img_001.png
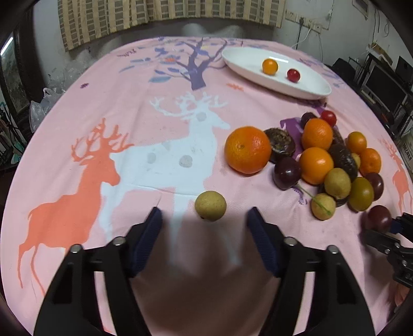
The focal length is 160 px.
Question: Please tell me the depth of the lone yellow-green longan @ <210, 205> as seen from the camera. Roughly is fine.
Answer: From the viewpoint of this photo, the lone yellow-green longan @ <210, 205> is 11 cm away.

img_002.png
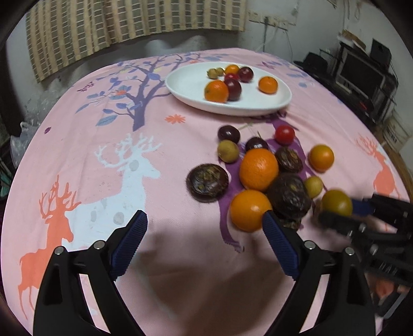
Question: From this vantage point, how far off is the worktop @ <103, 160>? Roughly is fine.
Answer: The distance between the lens and the worktop @ <103, 160> is 19 cm.

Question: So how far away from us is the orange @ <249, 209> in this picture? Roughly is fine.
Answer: Measured from the camera, the orange @ <249, 209> is 12 cm away.

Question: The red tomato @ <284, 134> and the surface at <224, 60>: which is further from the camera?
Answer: Ranking the red tomato @ <284, 134> and the surface at <224, 60> by depth, the farther comes out as the surface at <224, 60>.

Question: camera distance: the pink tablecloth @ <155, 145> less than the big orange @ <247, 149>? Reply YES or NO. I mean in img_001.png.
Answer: NO

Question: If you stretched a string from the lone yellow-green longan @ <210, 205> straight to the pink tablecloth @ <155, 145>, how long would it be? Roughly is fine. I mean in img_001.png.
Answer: The real-world distance between the lone yellow-green longan @ <210, 205> and the pink tablecloth @ <155, 145> is approximately 9 cm.

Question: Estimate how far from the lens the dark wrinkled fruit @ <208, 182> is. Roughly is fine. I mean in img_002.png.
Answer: As far as I can tell, the dark wrinkled fruit @ <208, 182> is 15 cm from the camera.

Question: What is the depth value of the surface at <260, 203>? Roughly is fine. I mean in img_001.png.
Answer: The z-distance from the camera to the surface at <260, 203> is 13 cm.

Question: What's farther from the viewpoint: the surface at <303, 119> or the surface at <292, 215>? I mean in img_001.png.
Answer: Out of the surface at <303, 119> and the surface at <292, 215>, the one further from the camera is the surface at <303, 119>.

